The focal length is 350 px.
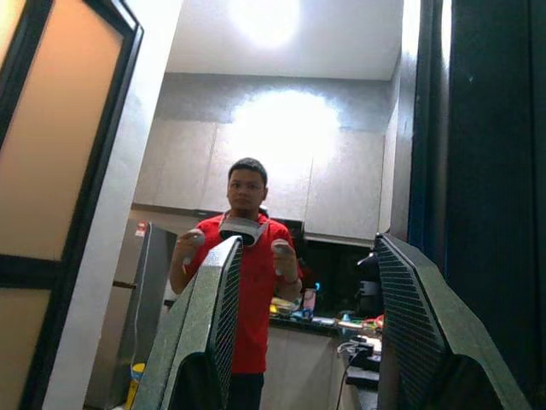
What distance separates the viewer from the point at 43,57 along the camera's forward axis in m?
0.98

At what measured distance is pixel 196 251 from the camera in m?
1.22

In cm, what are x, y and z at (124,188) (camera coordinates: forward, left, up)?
(132.3, 57.2, 4.7)

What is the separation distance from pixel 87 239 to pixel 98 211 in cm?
10.3

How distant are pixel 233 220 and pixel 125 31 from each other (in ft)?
2.60

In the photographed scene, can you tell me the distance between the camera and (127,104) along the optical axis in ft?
4.25

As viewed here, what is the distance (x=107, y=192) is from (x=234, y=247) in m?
1.26

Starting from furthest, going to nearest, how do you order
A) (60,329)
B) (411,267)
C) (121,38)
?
(121,38) → (60,329) → (411,267)

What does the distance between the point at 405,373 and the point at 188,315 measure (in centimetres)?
5.7

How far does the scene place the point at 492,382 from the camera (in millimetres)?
64

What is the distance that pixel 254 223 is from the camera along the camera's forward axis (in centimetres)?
125.9

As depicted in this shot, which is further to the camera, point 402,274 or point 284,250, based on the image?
point 284,250

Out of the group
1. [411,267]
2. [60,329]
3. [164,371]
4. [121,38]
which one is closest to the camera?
[164,371]

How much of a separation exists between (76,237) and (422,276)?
1.24 m

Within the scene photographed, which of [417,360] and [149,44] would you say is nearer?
[417,360]

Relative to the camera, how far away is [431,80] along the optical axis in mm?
257

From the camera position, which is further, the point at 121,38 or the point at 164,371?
the point at 121,38

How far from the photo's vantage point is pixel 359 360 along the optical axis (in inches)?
38.94

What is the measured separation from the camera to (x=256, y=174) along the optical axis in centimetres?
131.4

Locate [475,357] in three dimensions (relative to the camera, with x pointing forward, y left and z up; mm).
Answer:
(67, -40, -31)

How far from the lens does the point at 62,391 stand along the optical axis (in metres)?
1.10

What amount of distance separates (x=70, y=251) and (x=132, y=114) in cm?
55.4

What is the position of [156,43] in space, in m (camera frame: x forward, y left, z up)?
(1.445, 0.493, 0.661)
